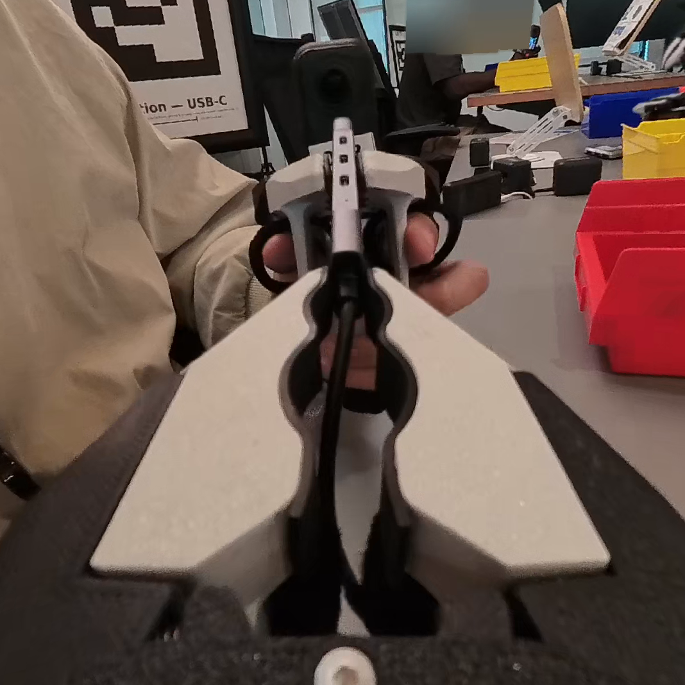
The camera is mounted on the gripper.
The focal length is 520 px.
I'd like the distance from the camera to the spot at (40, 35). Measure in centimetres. About 35.2 cm.
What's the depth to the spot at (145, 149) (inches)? About 16.5 in.
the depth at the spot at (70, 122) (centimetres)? About 35.3 cm.
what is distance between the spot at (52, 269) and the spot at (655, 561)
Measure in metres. About 0.361 m.
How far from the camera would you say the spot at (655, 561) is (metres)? About 0.064 m.
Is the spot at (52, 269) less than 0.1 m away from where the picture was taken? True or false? False.
